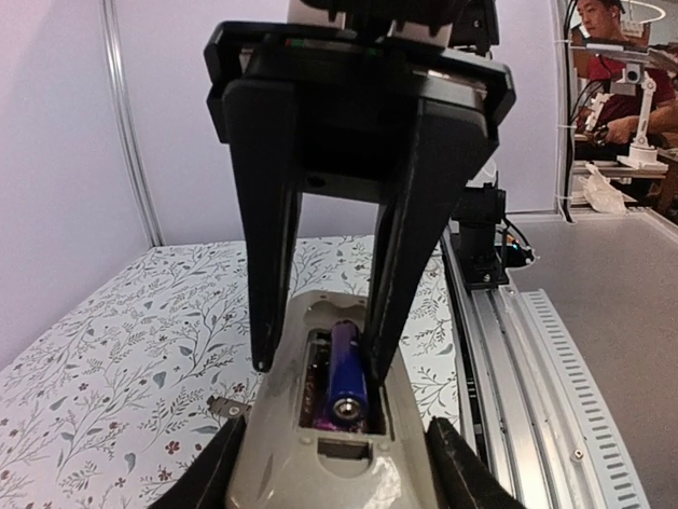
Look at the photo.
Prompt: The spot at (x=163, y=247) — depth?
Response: Around 0.868 m.

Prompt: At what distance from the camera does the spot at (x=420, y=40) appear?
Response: I'd estimate 0.100 m.

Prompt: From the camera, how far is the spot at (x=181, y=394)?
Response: The spot at (x=181, y=394) sits about 0.385 m away.

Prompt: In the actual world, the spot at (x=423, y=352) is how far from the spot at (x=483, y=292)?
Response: About 0.156 m, straight-line.

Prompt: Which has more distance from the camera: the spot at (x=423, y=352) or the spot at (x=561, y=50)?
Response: It would be the spot at (x=561, y=50).

